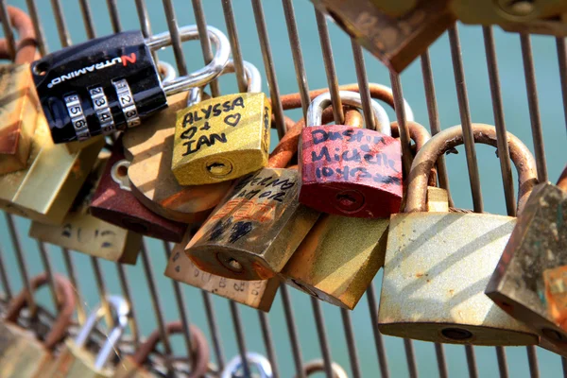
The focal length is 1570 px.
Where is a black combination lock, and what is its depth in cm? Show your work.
Position in the image: (112, 82)
Edge pixels: (42, 103), (228, 48)
Span in pixels = sqrt((228 - 42)^2 + (103 - 48)^2) = 194 px
Actual span: about 7.5 cm
Distance from the camera = focal length * actual span / span in pixels = 1570 * 7.5 / 194 = 60.7 cm
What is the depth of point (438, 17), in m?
0.449
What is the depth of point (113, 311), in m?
0.765
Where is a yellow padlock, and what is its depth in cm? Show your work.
Position in the image: (223, 135)
Edge pixels: (179, 182), (264, 94)
Span in pixels = sqrt((264 - 179)^2 + (182 - 94)^2) = 122 px
Actual span: about 4.6 cm
Distance from the camera = focal length * actual span / span in pixels = 1570 * 4.6 / 122 = 59.2 cm
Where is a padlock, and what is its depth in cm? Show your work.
Position in the image: (450, 258)
Edge pixels: (437, 341), (472, 124)
Span in pixels = sqrt((472 - 437)^2 + (341 - 124)^2) = 220 px
Actual span: about 7.4 cm
Distance from the camera = focal length * actual span / span in pixels = 1570 * 7.4 / 220 = 52.8 cm
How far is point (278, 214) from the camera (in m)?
0.553
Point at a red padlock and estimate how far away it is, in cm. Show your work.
Position in the image: (350, 164)
Edge pixels: (314, 99), (380, 217)
Span in pixels = sqrt((380 - 314)^2 + (217 - 99)^2) = 135 px
Actual span: about 4.7 cm
Distance from the camera = focal length * actual span / span in pixels = 1570 * 4.7 / 135 = 54.7 cm
